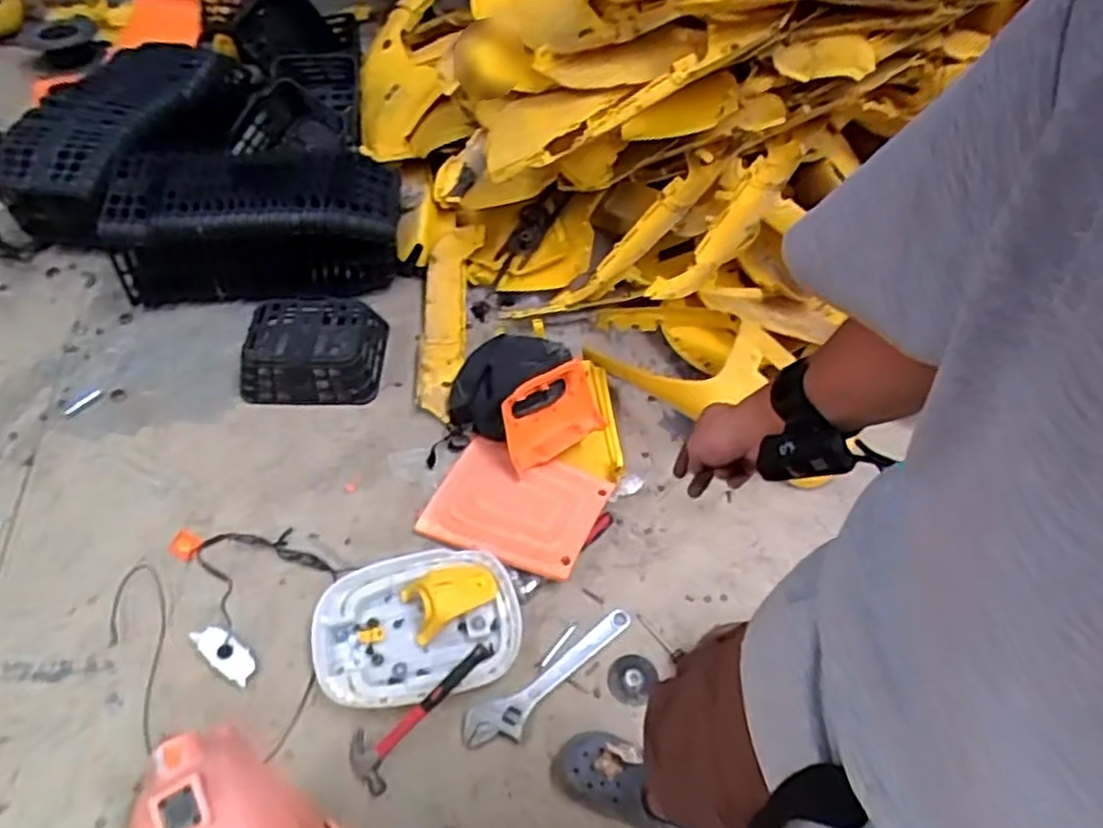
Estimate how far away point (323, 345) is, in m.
1.646
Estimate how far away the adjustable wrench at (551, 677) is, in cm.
127.2
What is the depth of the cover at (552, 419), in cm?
153.6
